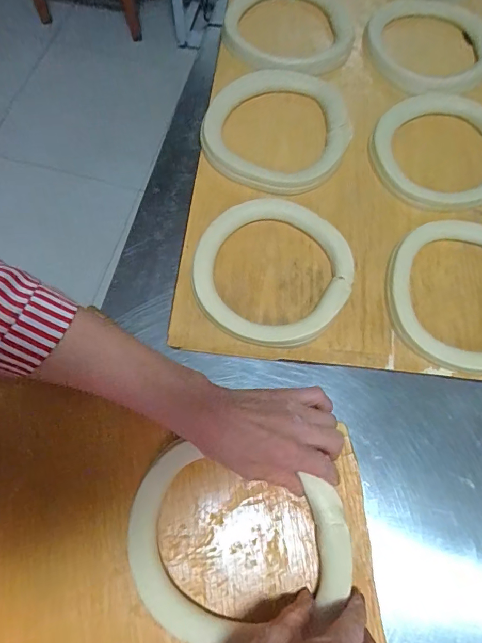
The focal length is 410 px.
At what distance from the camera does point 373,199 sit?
20.24 inches

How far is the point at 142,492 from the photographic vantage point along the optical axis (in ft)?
1.187

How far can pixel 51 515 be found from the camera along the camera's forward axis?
0.380 metres

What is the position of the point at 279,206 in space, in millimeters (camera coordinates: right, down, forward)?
(44, -132, 475)

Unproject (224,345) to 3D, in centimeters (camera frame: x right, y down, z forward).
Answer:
(-1.8, 2.5, 43.3)

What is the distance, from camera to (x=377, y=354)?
43.7cm

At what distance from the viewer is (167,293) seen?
452 mm

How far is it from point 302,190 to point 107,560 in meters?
0.444

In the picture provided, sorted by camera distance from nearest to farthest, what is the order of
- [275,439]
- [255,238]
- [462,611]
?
[275,439], [462,611], [255,238]

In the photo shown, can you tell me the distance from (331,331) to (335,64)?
1.360 ft

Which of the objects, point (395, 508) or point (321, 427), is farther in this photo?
point (395, 508)

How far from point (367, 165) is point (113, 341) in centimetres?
39.7

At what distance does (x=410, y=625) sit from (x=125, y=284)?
0.422 m

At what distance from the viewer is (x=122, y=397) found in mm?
324

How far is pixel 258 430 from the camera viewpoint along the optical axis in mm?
328

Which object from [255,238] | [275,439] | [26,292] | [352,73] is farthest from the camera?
[352,73]

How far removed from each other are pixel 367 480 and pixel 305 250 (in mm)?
255

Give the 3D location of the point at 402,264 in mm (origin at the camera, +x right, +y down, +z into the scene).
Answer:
(185, -65, 472)

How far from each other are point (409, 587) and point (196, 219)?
0.429 meters

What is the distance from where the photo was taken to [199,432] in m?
0.332

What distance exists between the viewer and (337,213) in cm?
50.8

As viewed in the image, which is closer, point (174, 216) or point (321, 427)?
point (321, 427)

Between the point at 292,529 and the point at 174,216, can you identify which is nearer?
the point at 292,529
